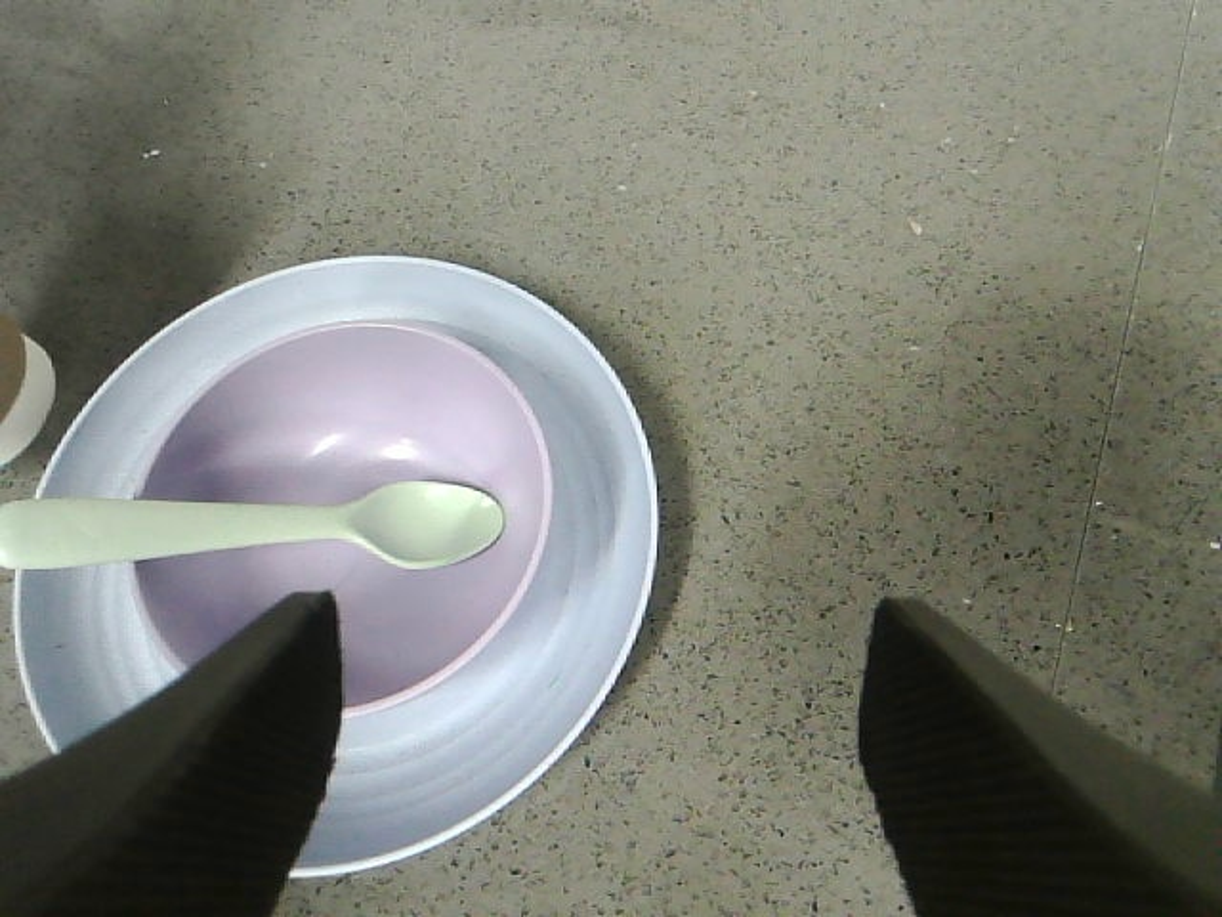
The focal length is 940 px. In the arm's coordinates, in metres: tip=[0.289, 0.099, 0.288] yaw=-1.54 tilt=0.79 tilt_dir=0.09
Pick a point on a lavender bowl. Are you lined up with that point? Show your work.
Lavender bowl: at (337, 411)
Spot straight below the gripper: (633, 780)
Gap right in the image ≈ -0.112 m
Gap up in the image ≈ 0.129 m
Image right, in the arm's axes = (cos(yaw), sin(yaw)) = (cos(-1.54), sin(-1.54)) = (0.031, -1.000)
Image up, in the arm's axes = (-sin(yaw), cos(yaw)) = (1.000, 0.031)
Move = gap right × image right + gap up × image up = -0.112 × (0.031, -1.000) + 0.129 × (1.000, 0.031) = (0.126, 0.116) m
Target = tip + move = (0.289, 0.099) + (0.126, 0.116) = (0.415, 0.215) m
Length of the move = √(0.126² + 0.116²) = 0.171 m
Lined up (within 0.02 m)? 0.171 ≥ 0.02, so no
